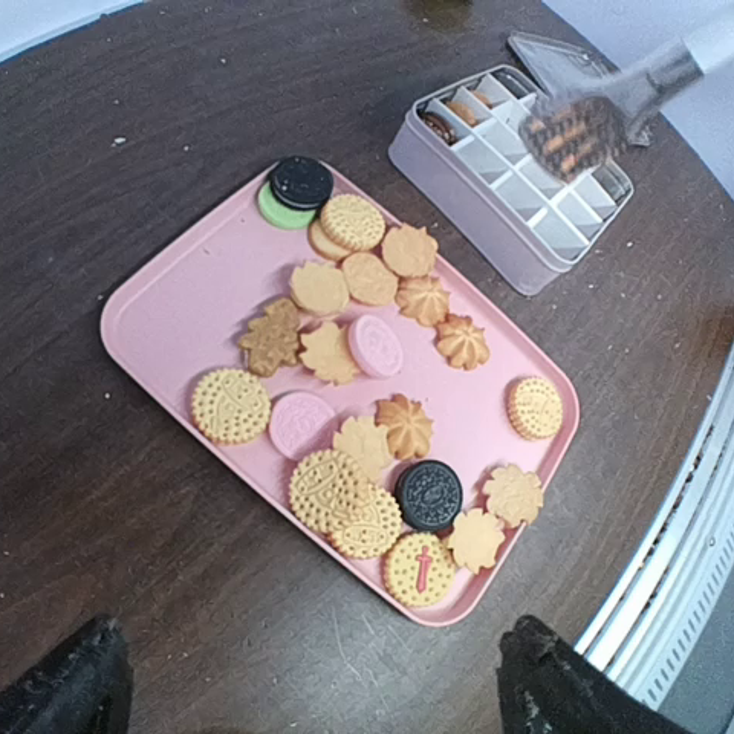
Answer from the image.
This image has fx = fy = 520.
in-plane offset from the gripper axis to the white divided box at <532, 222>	right 0.17 m, up 0.05 m
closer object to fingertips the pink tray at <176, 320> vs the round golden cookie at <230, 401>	the round golden cookie
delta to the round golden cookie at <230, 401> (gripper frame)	left 0.05 m, down 0.05 m, forward 0.21 m
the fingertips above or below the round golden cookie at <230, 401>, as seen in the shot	below
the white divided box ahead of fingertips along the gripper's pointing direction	0.33 m
